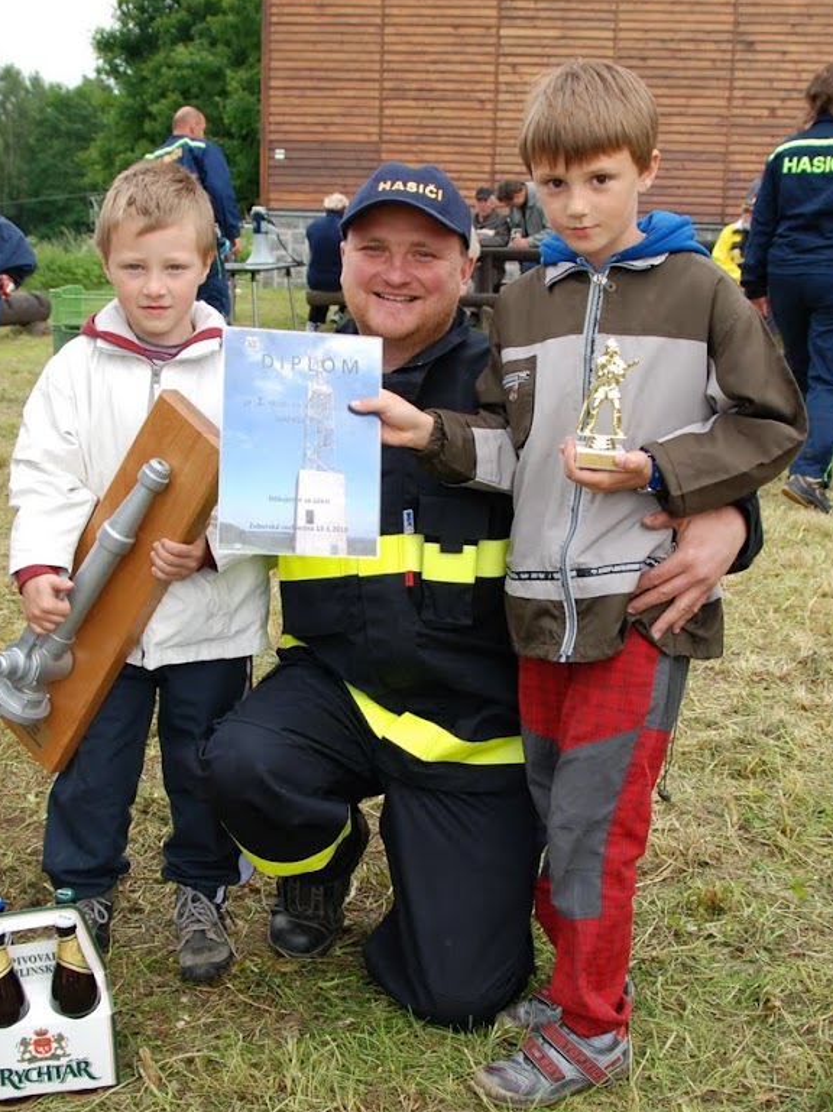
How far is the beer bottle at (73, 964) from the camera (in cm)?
222.9
